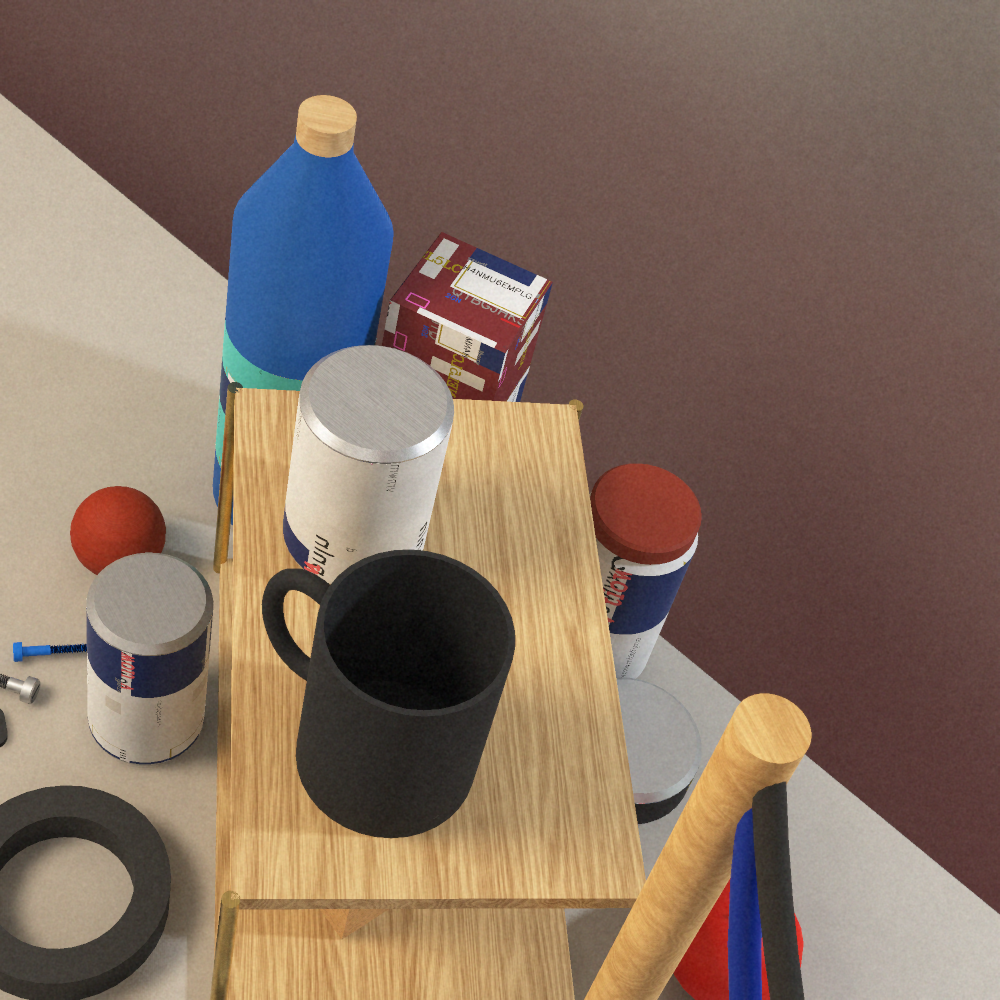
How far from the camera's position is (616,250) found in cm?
142.6

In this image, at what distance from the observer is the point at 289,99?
161.4 centimetres

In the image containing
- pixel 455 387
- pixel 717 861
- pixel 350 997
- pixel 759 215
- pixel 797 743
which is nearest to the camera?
pixel 797 743

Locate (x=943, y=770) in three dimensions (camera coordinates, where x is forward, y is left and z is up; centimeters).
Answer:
(148.8, -37.2, -22.7)

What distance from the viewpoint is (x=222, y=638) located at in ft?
3.481

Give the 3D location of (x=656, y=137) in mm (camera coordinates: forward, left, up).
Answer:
(1332, -117, 272)

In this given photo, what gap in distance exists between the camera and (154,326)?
1220 millimetres

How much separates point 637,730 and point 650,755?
18 millimetres

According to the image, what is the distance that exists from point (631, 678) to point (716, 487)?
17.92 inches

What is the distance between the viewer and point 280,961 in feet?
3.091

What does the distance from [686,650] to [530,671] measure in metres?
0.770

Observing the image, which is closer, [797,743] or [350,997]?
[797,743]

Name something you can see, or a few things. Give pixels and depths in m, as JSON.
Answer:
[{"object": "bolt", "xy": [44, 650], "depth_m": 1.037}, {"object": "can", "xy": [147, 657], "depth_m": 0.921}]

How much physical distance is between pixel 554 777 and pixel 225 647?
280mm

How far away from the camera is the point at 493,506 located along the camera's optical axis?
0.954 meters

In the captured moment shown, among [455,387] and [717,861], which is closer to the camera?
[717,861]

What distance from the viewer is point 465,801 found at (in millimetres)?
840

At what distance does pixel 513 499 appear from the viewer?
0.959 metres
